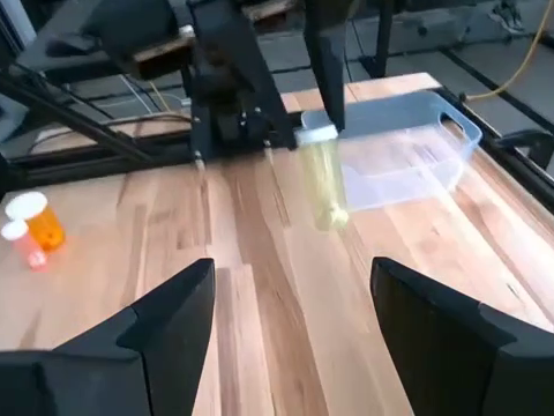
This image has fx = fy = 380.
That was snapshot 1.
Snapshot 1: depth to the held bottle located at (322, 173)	22.6 cm
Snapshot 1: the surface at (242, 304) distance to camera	38.7 cm
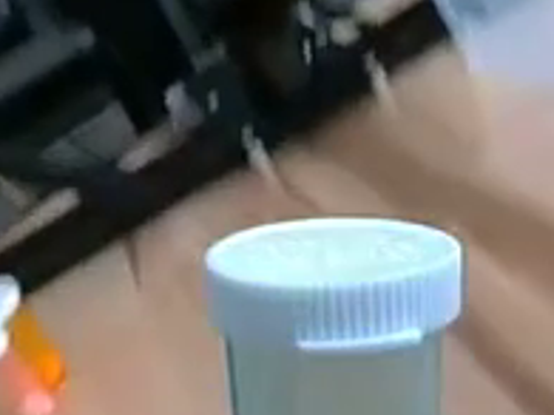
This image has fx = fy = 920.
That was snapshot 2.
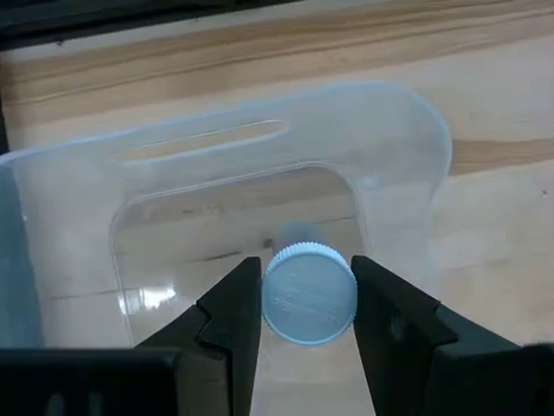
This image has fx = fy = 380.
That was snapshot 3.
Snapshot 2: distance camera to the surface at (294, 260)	9.5 cm
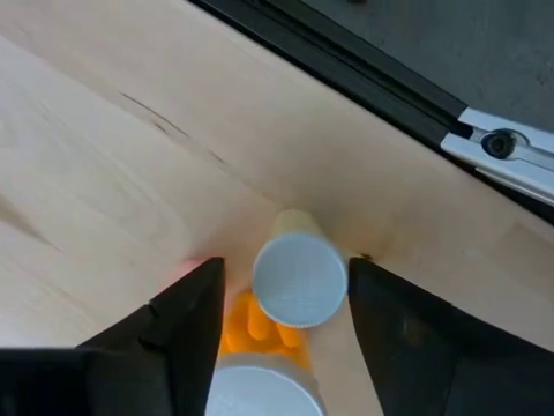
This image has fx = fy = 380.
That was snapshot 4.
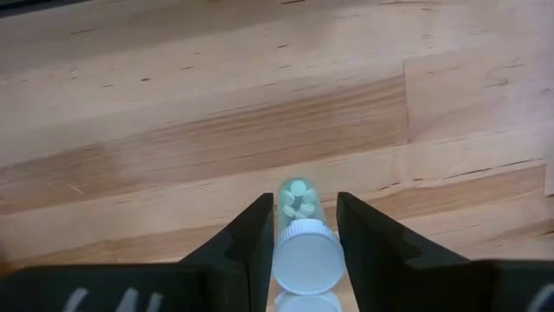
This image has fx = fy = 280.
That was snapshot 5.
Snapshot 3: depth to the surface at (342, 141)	18.1 cm
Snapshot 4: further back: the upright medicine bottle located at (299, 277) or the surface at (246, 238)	the surface at (246, 238)
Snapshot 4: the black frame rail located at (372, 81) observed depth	15.6 cm
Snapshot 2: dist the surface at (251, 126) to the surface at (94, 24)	41.9 cm
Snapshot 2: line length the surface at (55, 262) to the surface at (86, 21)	43.5 cm
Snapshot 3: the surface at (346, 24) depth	18.1 cm
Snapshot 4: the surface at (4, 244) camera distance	16.9 cm
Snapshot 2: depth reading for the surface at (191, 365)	51.7 cm
